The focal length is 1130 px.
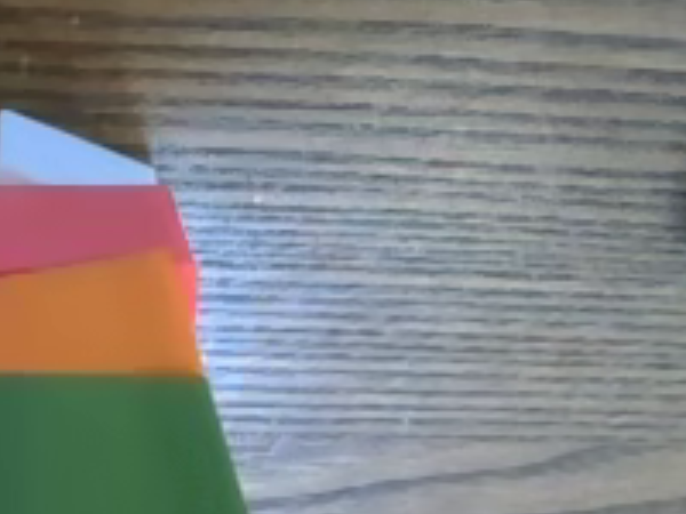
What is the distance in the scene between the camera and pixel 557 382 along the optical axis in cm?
20.9

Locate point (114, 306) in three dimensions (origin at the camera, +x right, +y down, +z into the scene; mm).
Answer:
(-23, 5, 111)

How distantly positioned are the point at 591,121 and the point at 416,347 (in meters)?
0.046

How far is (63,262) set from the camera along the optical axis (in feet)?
0.396

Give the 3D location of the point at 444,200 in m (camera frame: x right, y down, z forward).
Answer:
(0.015, -0.009, 0.189)

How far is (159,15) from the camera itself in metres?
0.165

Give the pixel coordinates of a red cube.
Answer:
(80, 231)

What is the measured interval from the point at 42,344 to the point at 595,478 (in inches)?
5.55

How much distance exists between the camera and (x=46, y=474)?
0.085m

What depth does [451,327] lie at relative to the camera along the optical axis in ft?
0.653

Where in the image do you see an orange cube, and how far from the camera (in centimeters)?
[70, 327], 10.6 centimeters

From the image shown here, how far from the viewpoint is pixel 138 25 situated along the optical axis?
16.5 cm

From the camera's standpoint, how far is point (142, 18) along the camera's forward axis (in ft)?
0.539

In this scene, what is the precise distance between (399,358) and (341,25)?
5.9 cm

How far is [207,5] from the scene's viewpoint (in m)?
0.166

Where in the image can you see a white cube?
[63,162]

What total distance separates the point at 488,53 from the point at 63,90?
0.065 m
